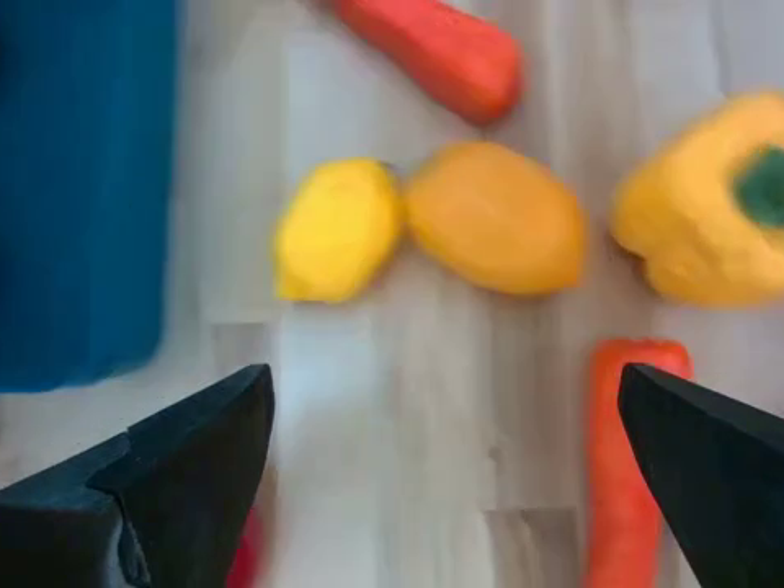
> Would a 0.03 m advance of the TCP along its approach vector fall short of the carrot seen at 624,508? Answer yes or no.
Yes
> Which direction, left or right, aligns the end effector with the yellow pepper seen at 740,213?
right
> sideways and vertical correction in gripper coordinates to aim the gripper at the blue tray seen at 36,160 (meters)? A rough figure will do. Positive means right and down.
-0.19, -0.03
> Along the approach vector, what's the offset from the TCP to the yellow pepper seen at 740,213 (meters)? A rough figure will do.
0.08
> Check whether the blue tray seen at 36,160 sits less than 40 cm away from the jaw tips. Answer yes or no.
Yes
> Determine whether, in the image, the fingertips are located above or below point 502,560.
Above
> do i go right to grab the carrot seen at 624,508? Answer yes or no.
Yes
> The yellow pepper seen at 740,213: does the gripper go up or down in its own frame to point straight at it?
up
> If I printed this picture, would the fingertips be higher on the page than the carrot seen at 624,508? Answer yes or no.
Yes
